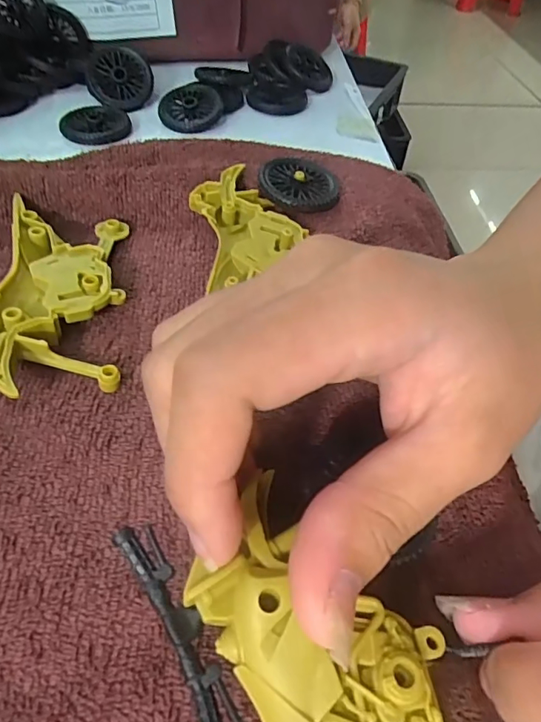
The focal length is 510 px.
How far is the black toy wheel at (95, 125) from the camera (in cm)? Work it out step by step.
Opposite edges: (60, 131), (130, 121)
Real size ≈ 4.1 cm
Size in pixels = √((130 - 60)² + (131 - 121)²) = 71 px
Distance from the camera = focal length × real size / size in pixels = 510 × 4.1 / 71 = 29.5 cm
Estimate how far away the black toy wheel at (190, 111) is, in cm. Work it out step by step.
Opposite edges: (158, 108), (223, 108)
Real size ≈ 3.9 cm
Size in pixels = 223 - 158 = 65 px
Distance from the camera = focal length × real size / size in pixels = 510 × 3.9 / 65 = 30.6 cm
